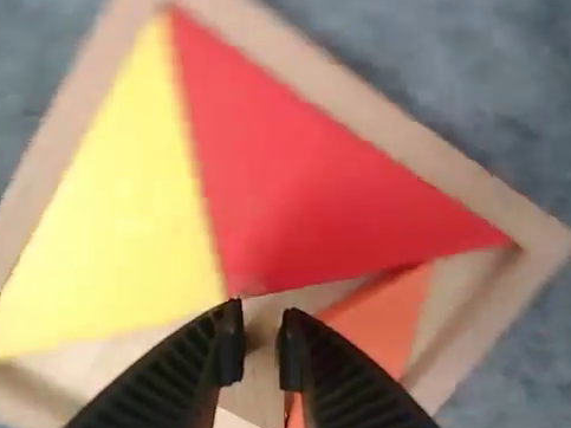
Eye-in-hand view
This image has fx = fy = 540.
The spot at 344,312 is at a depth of 14 centimeters.
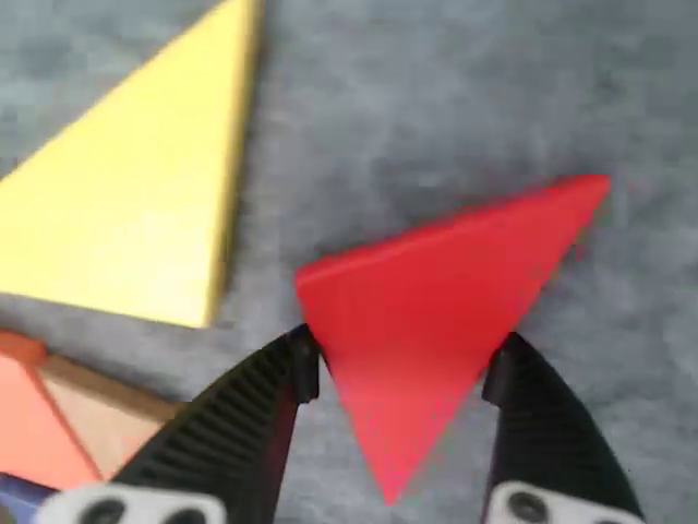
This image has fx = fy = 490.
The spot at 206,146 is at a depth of 10 centimeters.
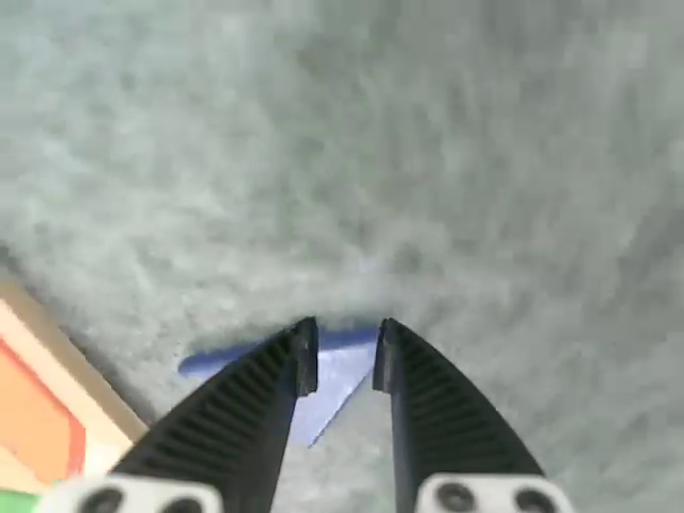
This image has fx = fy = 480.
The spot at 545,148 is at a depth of 12 centimeters.
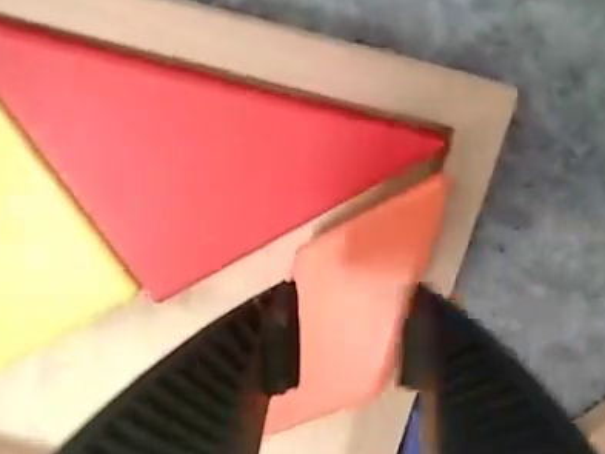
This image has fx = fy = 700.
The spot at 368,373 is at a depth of 15 centimeters.
